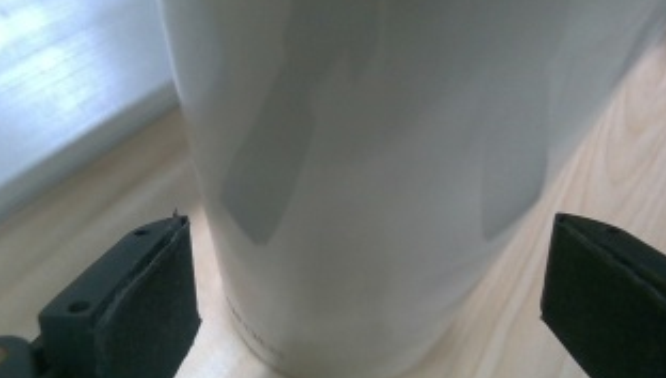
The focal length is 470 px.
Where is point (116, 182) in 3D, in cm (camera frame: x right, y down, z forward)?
(-8.5, -0.2, 18.1)

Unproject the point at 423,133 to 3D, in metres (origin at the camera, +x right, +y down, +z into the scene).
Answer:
(0.013, -0.008, 0.068)

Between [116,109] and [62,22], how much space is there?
0.238ft

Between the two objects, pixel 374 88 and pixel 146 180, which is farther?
pixel 146 180

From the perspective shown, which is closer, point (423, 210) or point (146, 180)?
point (423, 210)

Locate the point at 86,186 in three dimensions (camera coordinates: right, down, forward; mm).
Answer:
(-96, -1, 178)

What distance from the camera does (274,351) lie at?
5.14 inches

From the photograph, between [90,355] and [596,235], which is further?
[596,235]

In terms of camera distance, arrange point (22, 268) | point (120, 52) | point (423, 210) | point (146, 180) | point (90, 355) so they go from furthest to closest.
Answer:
point (120, 52)
point (146, 180)
point (22, 268)
point (423, 210)
point (90, 355)

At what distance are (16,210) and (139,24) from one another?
11.0 cm

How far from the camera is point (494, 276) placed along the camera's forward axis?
0.170m

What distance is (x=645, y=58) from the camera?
0.283 m

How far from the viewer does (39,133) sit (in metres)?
0.178

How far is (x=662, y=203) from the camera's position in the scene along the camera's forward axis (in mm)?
203

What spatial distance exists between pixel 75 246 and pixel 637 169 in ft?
0.789

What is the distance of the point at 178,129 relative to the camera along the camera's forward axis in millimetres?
203

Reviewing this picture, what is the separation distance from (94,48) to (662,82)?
302 millimetres

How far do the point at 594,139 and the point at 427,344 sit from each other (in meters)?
0.151

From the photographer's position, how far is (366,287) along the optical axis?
98 millimetres

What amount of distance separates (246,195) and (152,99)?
0.434 ft

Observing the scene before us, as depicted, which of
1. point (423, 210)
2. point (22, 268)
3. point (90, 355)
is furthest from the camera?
point (22, 268)

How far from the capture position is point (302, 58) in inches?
2.46

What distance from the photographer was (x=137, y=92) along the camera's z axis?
0.649ft
